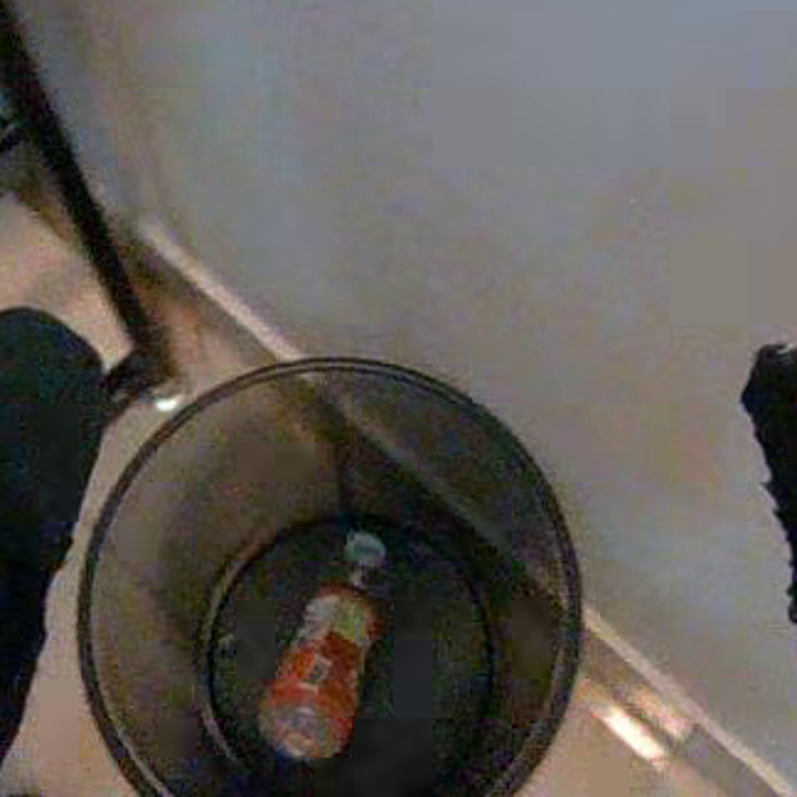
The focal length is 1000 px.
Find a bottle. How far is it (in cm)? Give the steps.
Location: (313, 697)
Opposite edges: (292, 759), (367, 535)
Size in pixels = √((367 - 292)² + (759 - 535)²) = 236 px
True size ≈ 15.6 cm
Depth = focal length × true size / size in pixels = 1000 × 15.6 / 236 = 66.1 cm
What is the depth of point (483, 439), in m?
0.529
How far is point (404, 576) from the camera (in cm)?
70.4
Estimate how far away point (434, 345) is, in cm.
50.6
